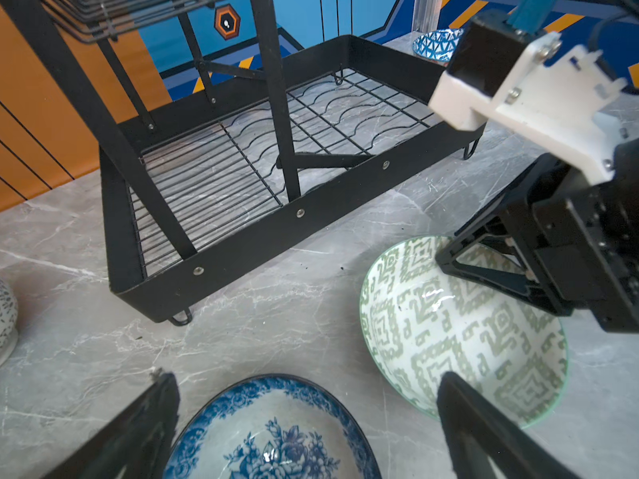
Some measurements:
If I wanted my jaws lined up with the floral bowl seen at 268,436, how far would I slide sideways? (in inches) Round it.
left: 1
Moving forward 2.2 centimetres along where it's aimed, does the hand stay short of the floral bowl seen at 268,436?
yes
